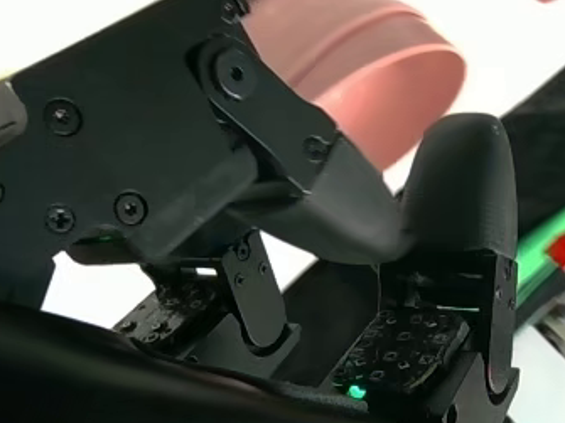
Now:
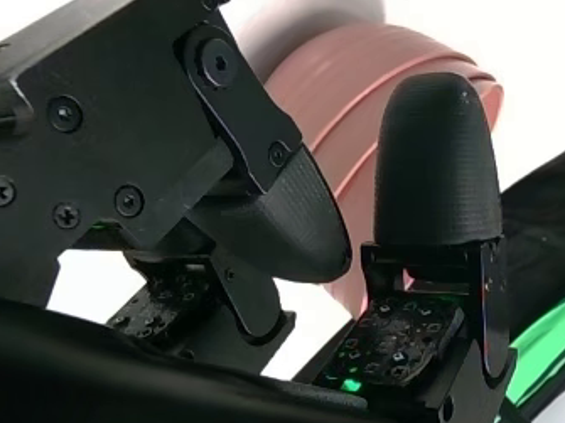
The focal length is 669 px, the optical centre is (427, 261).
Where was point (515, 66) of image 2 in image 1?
[461, 27]
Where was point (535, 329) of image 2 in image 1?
hidden
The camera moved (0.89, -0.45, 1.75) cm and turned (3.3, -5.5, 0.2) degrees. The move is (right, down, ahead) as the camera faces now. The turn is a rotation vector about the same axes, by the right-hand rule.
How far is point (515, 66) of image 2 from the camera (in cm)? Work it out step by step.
Match in image 1: (461, 27)
Lens distortion: small
Corrected for the turn = (461, 27) rotated by (-3.3, 5.5, -0.2) degrees = (524, 67)
Disparity in x = 524 - 515 = 9 px, too small to triangulate
Estimated depth ~ 46.9 cm
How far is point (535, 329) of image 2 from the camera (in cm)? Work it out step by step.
Match in image 1: hidden, so can't triangulate
Estimated depth ~ 88.6 cm
